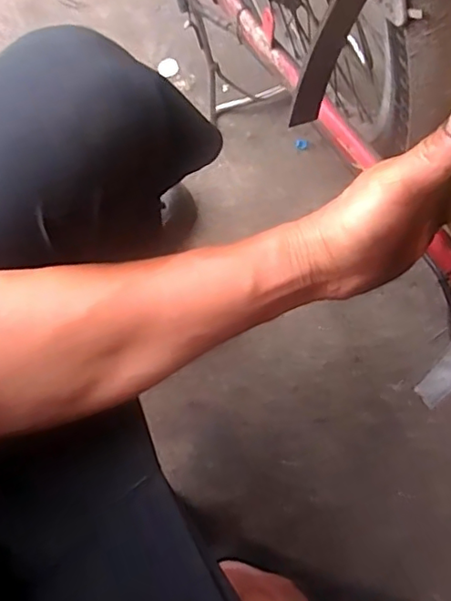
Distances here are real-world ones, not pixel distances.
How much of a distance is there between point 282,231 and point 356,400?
41.3 centimetres

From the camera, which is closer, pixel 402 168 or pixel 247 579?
pixel 402 168

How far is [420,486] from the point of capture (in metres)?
0.635

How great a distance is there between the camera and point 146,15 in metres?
0.846

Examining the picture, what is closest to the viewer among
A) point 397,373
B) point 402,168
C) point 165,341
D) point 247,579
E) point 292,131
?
point 402,168

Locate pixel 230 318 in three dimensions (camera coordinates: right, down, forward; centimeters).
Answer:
(0.4, 1.0, 32.7)

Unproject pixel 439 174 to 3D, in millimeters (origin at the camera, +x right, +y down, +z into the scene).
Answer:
(109, -64, 278)

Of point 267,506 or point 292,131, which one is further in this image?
point 292,131

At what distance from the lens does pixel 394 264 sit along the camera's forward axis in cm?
35.3

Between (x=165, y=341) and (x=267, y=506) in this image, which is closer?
(x=165, y=341)

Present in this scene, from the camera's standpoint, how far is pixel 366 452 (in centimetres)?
67.0

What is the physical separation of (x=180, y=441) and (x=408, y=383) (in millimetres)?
284

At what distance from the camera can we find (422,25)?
1.010 feet

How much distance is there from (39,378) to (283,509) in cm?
45.2

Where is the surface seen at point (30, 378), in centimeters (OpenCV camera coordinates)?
(-9.6, 3.8, 30.3)

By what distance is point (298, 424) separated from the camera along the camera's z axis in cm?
70.0

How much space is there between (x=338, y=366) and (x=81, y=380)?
1.461 feet

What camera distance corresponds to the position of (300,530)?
2.160ft

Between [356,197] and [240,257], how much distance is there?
7.2 cm

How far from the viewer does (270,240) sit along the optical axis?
32.6cm

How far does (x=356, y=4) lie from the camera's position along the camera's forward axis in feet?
0.894

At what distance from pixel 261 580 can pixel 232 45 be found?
0.680 meters

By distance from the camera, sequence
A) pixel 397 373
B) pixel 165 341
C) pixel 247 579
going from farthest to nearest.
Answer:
pixel 397 373
pixel 247 579
pixel 165 341
